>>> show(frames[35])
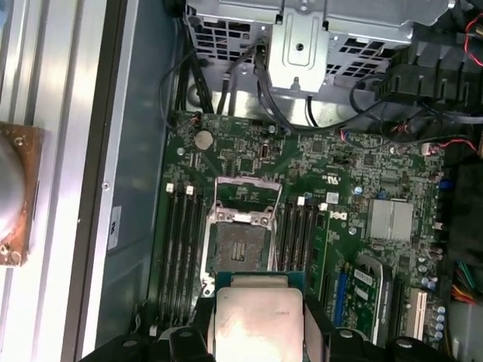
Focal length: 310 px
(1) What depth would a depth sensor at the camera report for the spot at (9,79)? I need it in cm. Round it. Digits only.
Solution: 35
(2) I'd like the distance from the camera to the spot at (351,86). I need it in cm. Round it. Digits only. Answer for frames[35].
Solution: 36
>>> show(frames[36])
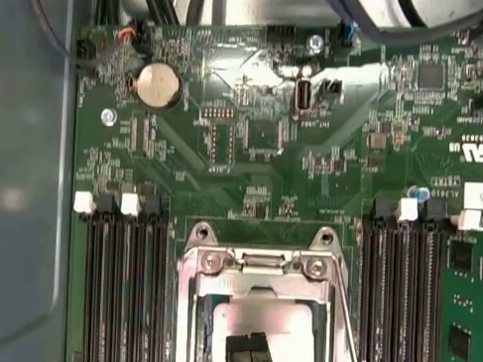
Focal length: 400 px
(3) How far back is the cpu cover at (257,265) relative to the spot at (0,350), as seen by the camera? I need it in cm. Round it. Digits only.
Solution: 4
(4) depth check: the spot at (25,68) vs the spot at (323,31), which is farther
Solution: spot at (323,31)
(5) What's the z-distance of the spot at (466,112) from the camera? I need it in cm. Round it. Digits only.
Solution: 18
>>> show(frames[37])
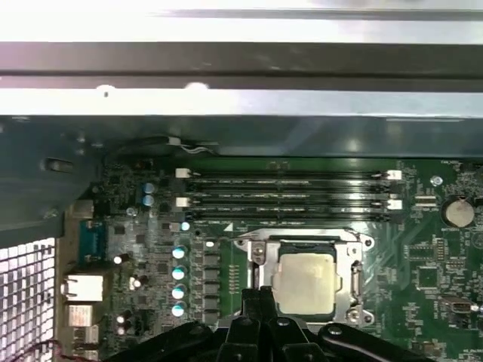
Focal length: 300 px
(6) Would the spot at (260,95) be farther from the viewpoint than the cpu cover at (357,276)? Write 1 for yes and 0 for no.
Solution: 0
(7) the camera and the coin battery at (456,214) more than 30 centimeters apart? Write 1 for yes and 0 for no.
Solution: 0
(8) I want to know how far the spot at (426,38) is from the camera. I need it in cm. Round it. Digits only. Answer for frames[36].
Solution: 17
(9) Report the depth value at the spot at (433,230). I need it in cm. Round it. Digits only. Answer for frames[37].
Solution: 22
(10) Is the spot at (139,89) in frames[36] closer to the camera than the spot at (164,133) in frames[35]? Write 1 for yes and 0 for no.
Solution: 1
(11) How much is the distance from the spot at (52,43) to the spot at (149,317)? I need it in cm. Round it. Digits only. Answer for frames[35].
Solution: 33
